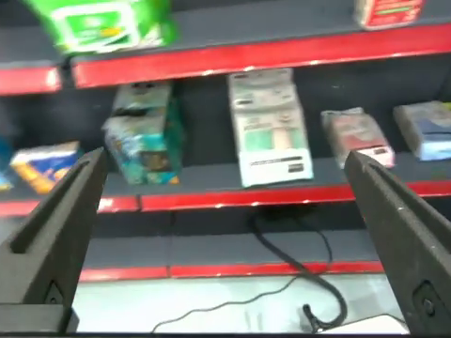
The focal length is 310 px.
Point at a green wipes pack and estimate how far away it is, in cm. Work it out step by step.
Position in the image: (94, 26)
Endpoints: (47, 26), (172, 26)
Size in pixels = 172 - 47 = 125 px
Actual size: about 19.3 cm
Distance from the camera = focal length * actual size / size in pixels = 310 * 19.3 / 125 = 47.9 cm
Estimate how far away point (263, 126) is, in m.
0.778
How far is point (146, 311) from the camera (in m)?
1.104
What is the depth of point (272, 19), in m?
0.508
